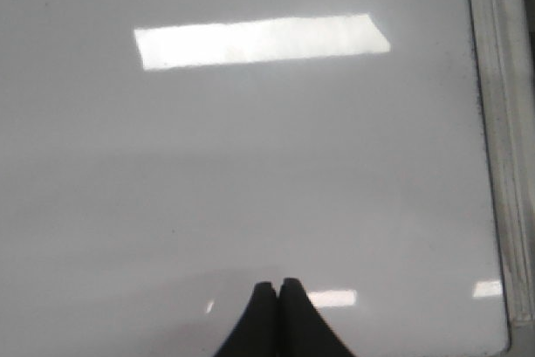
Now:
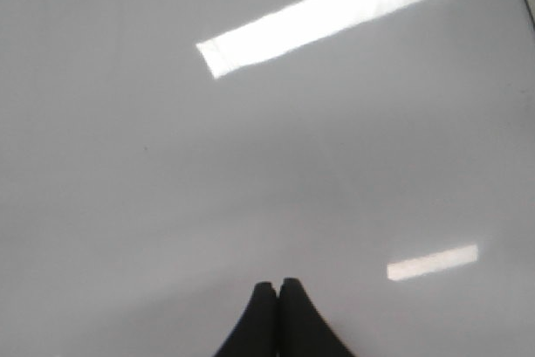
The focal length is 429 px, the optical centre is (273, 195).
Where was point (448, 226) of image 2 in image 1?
[349, 167]
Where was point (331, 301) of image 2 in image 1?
[215, 218]
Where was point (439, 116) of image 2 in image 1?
[364, 58]
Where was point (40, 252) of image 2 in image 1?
out of view
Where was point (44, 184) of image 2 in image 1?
out of view
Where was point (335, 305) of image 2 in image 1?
[219, 224]
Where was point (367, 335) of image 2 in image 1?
[245, 261]
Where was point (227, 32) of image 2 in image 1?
out of view
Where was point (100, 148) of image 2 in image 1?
out of view
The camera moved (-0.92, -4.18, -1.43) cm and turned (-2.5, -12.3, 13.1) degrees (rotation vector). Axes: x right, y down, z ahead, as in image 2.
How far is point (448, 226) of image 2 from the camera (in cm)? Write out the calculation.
Match in image 1: (349, 167)
Lens distortion: small
With the camera's turn undone = (349, 167) rotated by (2.5, 12.3, -13.1) degrees = (438, 117)
Parallax in y = 117 - 226 = -109 px
Pixels from centre = 117 - 195 = -78 px
Depth = (focal length · move down - pixels from centre · move ahead) / parallax = (429 · (-4.18) - (-78) · (-1.43)) / (-109) = (-1793.22 - 111.54) / (-109) = -1904.76 / (-109) = 17.5 cm
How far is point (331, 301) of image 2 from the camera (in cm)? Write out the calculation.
Match in image 1: (215, 218)
Lens distortion: small
With the camera's turn undone = (215, 218) rotated by (2.5, 12.3, -13.1) degrees = (311, 201)
Parallax in y = 201 - 301 = -100 px
Pixels from centre = 201 - 195 = 6 px
Depth = (focal length · move down - pixels from centre · move ahead) / parallax = (429 · (-4.18) - 6 · (-1.43)) / (-100) = (-1793.22 - (-8.58)) / (-100) = -1784.64 / (-100) = 17.8 cm
